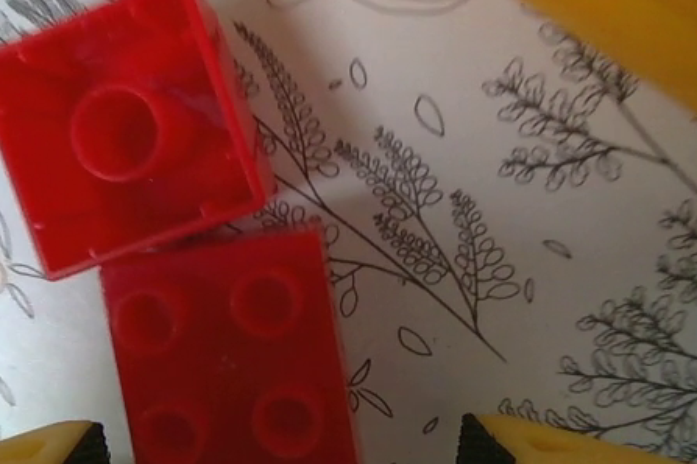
In OpenGL-style texture coordinates with v = 0 at the bottom of the image, which has the greater v, the overturned red lego located at (x=117, y=145) or the studs-up red lego located at (x=233, y=379)?

the overturned red lego

After rotating the image 180 degrees, would the overturned red lego located at (x=117, y=145) be shown lower than the studs-up red lego located at (x=233, y=379)?

yes

For someone being photographed and looking back at this camera, is the overturned red lego located at (x=117, y=145) on their left or right?

right

Putting the studs-up red lego located at (x=233, y=379) and the overturned red lego located at (x=117, y=145) in a lunchbox without changing their sideways order in the image, on which side does the studs-up red lego located at (x=233, y=379) end up: left or right?

right

